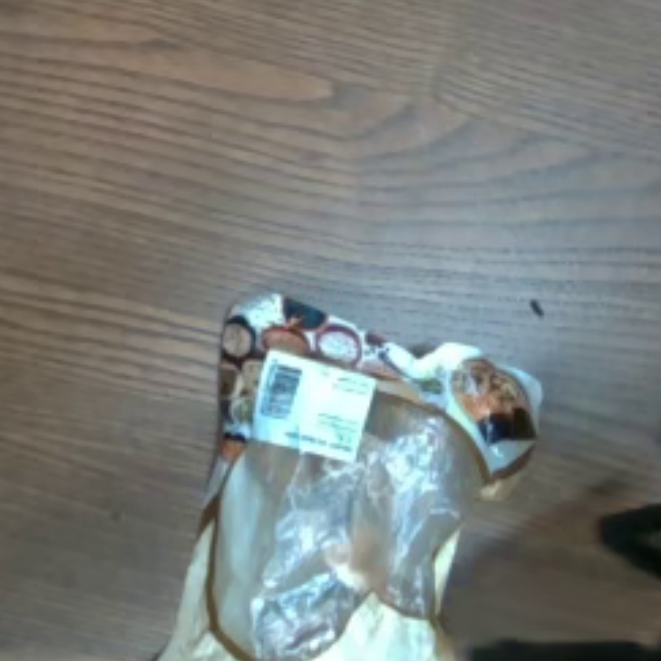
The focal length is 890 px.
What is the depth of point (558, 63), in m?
0.421
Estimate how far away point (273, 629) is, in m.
0.374
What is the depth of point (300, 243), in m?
0.408
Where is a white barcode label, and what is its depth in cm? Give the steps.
Position in the image: (314, 395)
Opposite edges: (259, 393), (363, 422)
Apparent size = √((363 - 259)² + (422 - 393)²) = 108 px
True size ≈ 4.7 cm
Distance from the camera = focal length × true size / apparent size = 890 × 4.7 / 108 = 38.7 cm
